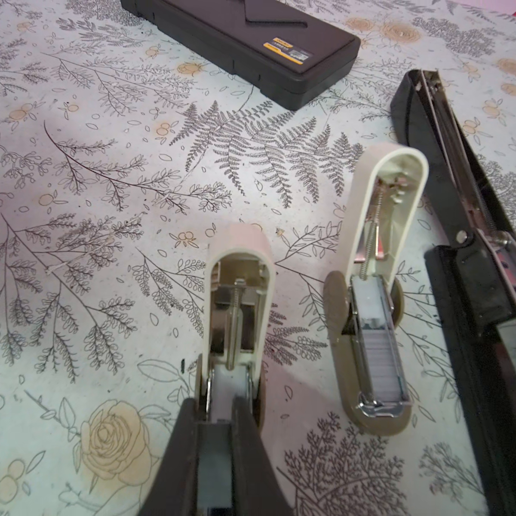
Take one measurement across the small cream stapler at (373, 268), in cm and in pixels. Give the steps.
Actual span ~ 10.9 cm
Edges: (362, 427), (382, 143)
Span in pixels = sqrt((382 - 362)**2 + (427 - 143)**2) = 285 px
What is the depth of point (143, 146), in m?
0.21
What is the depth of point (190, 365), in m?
0.14
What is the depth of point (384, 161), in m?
0.11
